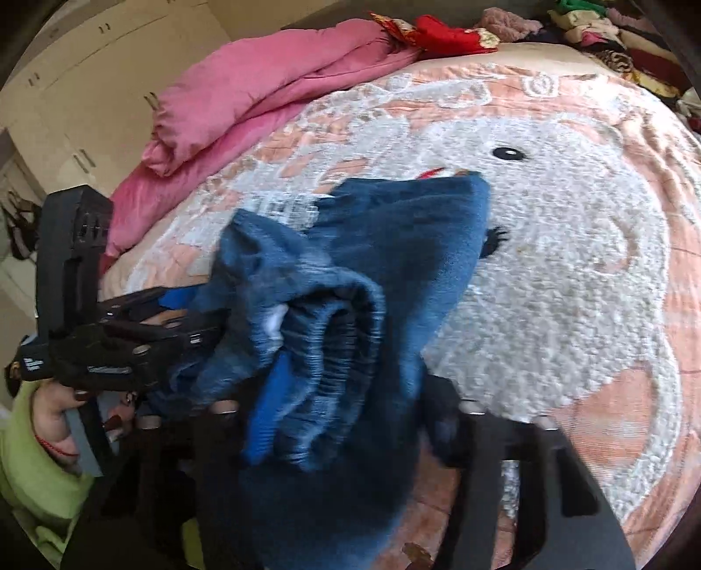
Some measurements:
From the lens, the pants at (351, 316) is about one hundred one millimetres away.
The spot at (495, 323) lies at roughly one hundred six millimetres from the camera.
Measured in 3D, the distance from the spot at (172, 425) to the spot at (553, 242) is one hundred eighty millimetres.
